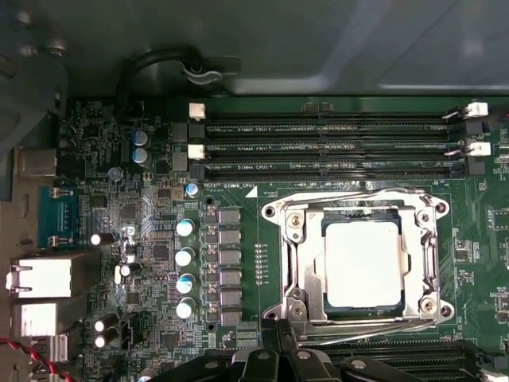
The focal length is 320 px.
How wide does the hand have to open to take the small flat silver-tan cpu located at (363, 262)? Measure in metres.
Answer:
Around 0.040 m.
Determine the distance from the small flat silver-tan cpu located at (363, 262) to the green circuit board located at (144, 239). Measure in metres.
Answer:
Around 0.114 m.
